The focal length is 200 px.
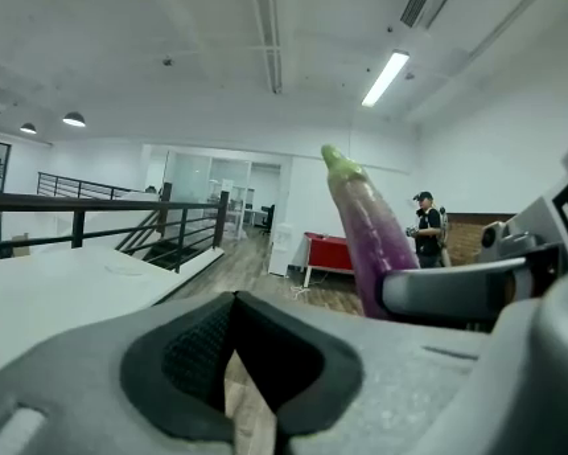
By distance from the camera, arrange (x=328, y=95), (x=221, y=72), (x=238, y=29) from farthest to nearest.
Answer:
(x=328, y=95)
(x=221, y=72)
(x=238, y=29)

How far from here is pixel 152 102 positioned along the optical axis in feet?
11.10

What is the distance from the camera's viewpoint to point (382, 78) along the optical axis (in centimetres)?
210.8

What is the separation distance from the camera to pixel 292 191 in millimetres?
3750

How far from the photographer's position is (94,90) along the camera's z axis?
9.447 ft

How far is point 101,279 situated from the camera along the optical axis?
574mm

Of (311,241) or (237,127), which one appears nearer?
(311,241)

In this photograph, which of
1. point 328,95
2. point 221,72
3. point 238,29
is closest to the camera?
point 238,29

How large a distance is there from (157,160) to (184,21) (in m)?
4.39

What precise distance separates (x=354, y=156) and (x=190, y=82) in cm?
380.6

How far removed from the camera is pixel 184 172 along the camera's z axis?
538.6cm

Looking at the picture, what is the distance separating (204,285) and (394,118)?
15.218 ft

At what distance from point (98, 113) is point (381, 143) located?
7.01m

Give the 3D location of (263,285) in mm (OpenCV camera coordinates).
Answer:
(-281, 850, 2924)

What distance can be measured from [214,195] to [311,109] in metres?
3.57

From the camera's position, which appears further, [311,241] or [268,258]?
[268,258]

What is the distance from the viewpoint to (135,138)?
3.52 meters

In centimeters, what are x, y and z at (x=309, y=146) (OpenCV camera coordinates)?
(54.0, -154.7, 370.2)

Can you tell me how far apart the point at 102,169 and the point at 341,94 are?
6240 millimetres

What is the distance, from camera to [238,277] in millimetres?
2982

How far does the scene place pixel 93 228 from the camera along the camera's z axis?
6.953 feet

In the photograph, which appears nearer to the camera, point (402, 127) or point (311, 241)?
point (311, 241)

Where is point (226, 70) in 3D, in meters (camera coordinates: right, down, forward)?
(-0.964, -2.980, 2.978)
